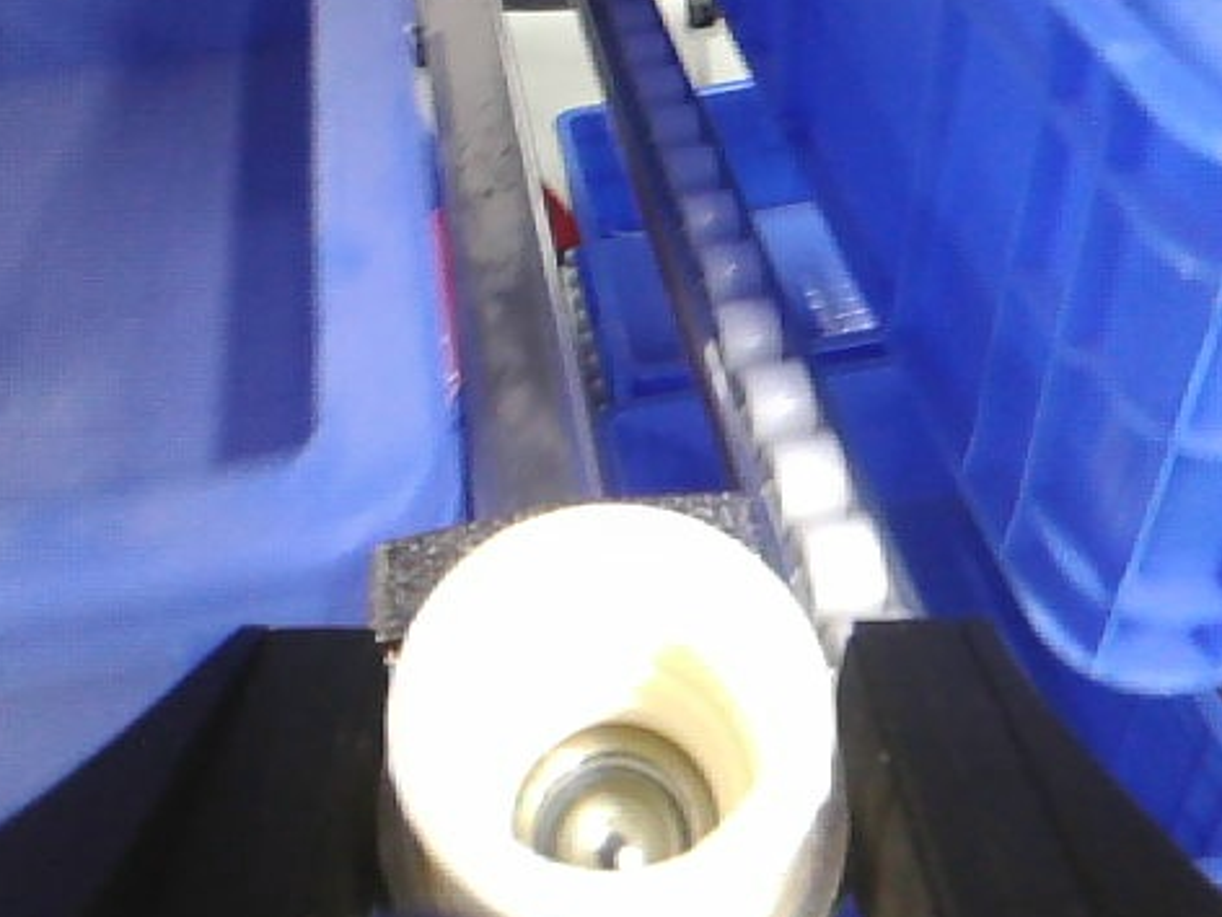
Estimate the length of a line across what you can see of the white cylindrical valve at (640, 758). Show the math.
Physical size ~ 3.2 cm
Opposite edges: (384, 758), (840, 758)
Size in the image = 840 - 384 = 456 px
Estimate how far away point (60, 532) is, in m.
0.171
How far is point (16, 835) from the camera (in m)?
0.076
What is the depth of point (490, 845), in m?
0.085
